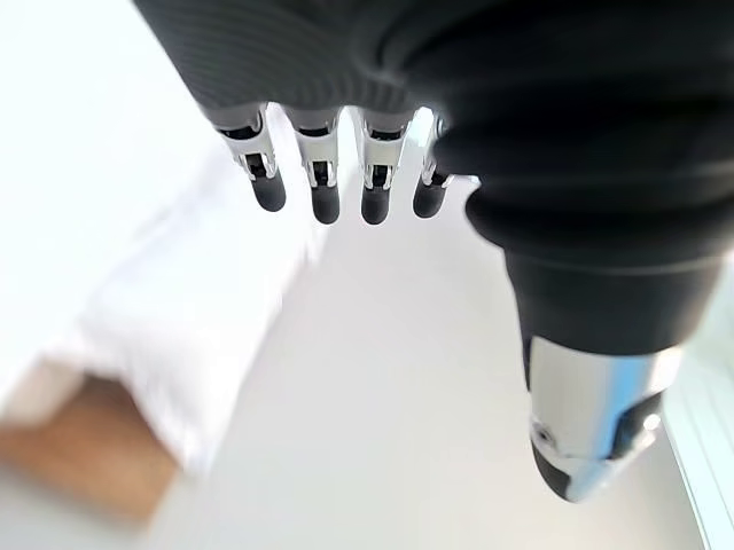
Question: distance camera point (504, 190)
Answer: 64 mm

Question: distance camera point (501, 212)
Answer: 66 mm

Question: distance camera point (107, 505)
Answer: 567 mm

